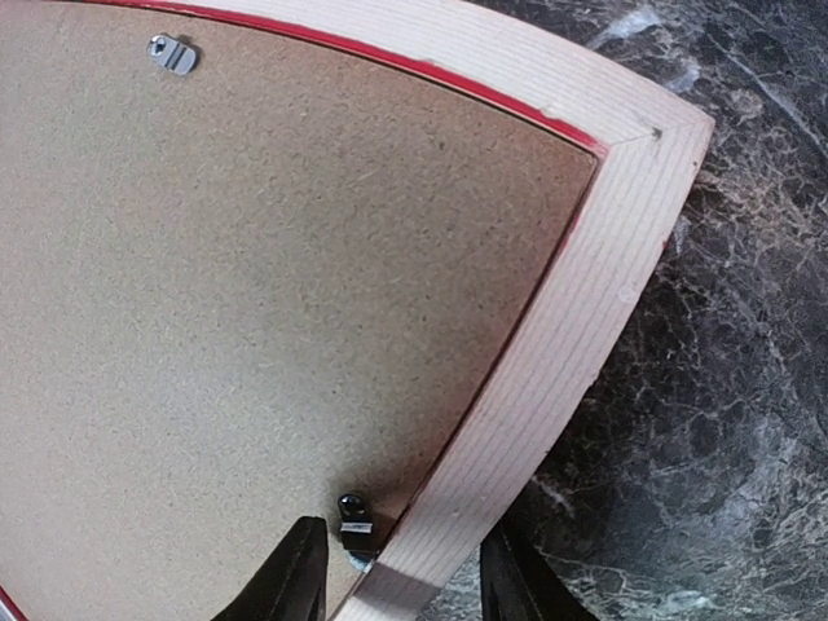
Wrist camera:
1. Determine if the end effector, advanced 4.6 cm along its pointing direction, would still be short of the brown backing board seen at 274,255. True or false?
false
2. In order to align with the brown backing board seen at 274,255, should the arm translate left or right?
left
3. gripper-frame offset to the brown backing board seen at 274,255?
left 2.9 cm, then up 5.7 cm, then forward 3.0 cm
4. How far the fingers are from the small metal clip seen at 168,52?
14.1 cm
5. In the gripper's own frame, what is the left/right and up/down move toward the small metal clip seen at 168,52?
left 6.6 cm, then up 11.0 cm
